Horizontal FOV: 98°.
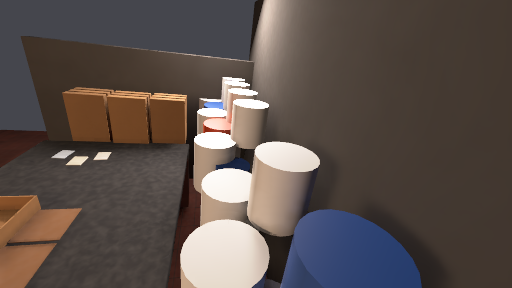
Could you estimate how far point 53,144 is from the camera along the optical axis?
2.02 m

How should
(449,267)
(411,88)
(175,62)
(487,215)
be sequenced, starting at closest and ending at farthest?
1. (487,215)
2. (449,267)
3. (411,88)
4. (175,62)

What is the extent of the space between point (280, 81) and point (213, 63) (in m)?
1.16

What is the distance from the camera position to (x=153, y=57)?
238.7 cm

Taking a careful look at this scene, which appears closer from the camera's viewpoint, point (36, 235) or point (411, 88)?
point (411, 88)

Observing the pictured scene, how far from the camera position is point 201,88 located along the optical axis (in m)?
2.62

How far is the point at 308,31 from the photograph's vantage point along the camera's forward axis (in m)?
1.25

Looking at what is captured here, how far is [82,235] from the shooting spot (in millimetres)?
1195

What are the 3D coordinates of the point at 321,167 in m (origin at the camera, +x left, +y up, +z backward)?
(-0.315, -0.113, -1.076)

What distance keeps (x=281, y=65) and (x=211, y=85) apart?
118.8cm

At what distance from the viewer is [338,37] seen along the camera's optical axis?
3.170 ft

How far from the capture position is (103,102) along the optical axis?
203.6cm

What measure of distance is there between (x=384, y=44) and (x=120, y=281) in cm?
141.1

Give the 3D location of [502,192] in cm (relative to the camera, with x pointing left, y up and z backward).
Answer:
(-46.9, -9.2, -42.6)

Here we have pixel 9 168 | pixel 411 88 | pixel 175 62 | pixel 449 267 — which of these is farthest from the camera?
pixel 175 62

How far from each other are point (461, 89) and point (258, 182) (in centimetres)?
63.2

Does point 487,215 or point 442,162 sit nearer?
point 487,215

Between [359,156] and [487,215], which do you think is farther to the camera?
[359,156]

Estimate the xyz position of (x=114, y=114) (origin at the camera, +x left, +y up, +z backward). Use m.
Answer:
(1.315, 0.274, -2.079)

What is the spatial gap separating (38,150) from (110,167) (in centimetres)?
70.0

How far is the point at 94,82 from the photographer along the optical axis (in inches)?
93.51

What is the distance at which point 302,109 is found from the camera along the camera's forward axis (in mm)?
1301

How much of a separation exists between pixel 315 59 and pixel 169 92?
6.296 feet
